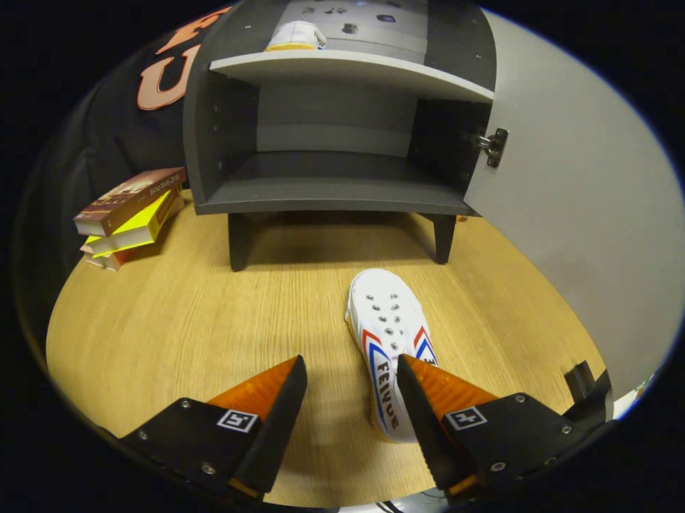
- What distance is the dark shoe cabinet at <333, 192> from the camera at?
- Close to 0.246 m.
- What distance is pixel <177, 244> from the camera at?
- Close to 0.333 m.
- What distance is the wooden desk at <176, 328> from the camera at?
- Close to 0.213 m.
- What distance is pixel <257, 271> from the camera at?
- Close to 0.302 m.
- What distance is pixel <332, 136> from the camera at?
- Close to 0.405 m.
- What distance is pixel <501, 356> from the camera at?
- Close to 0.217 m.
